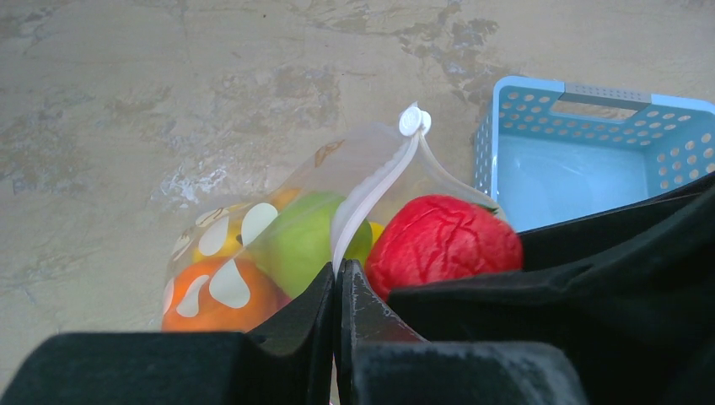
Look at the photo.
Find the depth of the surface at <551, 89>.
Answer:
324 millimetres
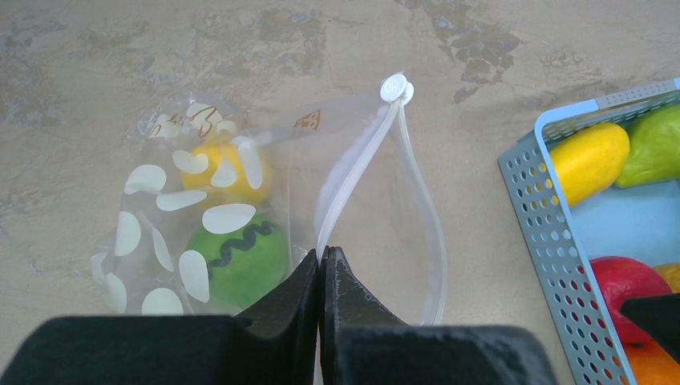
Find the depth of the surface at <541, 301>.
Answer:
344 millimetres
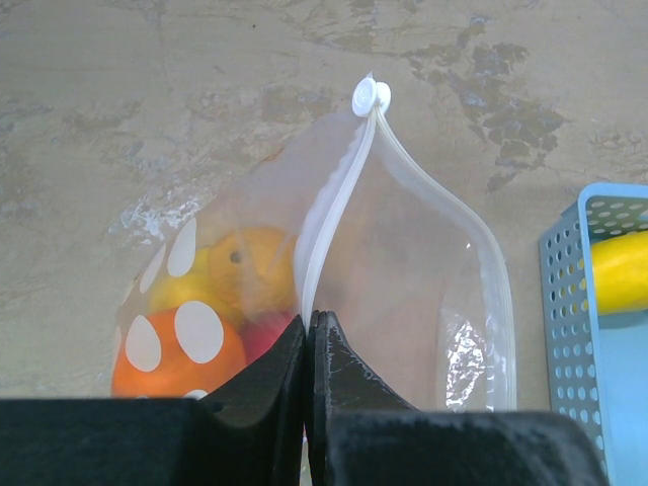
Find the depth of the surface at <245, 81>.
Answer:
431 millimetres
